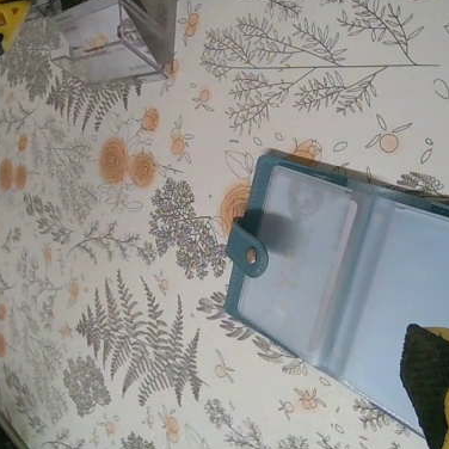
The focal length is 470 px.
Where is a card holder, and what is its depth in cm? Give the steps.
Position in the image: (363, 262)
Endpoints: (358, 390), (416, 198)
Apparent size = sqrt((416 - 358)^2 + (390 - 198)^2) = 201 px
True size: about 9.9 cm
Distance = focal length * true size / apparent size = 470 * 9.9 / 201 = 23.1 cm
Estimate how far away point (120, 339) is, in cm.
38.3
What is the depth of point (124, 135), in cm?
39.1
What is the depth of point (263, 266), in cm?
25.0
